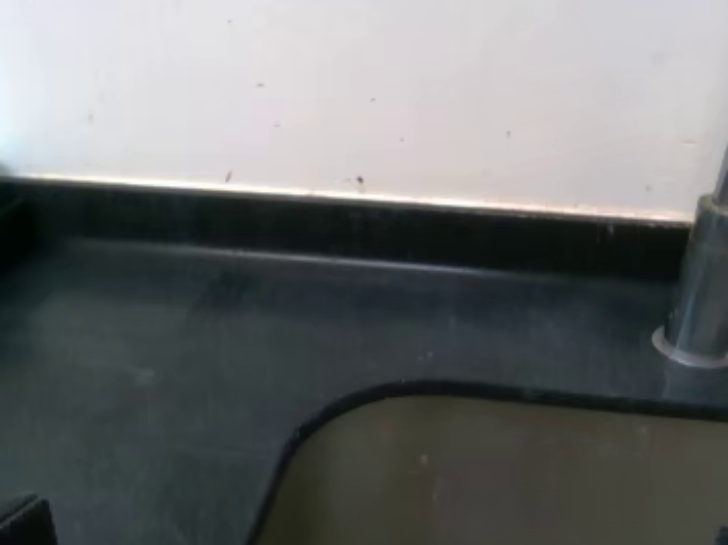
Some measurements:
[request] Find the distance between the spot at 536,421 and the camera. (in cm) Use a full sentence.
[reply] The range from the camera to the spot at 536,421 is 36cm.
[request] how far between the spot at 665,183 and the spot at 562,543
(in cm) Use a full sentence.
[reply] The estimated distance from the spot at 562,543 to the spot at 665,183 is 28cm.
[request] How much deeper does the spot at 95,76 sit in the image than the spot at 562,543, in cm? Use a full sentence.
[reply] Subtracting the depth of the spot at 562,543 from that of the spot at 95,76 gives 21cm.
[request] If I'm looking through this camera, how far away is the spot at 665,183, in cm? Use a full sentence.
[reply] The spot at 665,183 has a depth from the camera of 47cm.
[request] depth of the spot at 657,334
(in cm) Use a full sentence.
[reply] Seen from the camera, the spot at 657,334 lies at a depth of 41cm.
